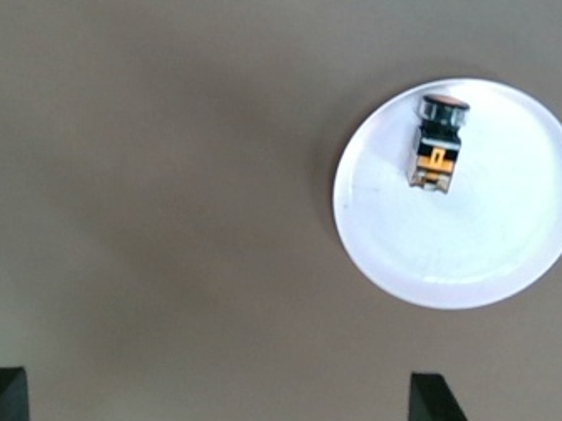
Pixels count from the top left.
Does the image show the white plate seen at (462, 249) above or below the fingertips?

above

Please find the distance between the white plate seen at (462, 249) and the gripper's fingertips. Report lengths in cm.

39.8 centimetres

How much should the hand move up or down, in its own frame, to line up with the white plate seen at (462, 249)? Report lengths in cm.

down: 6.0 centimetres

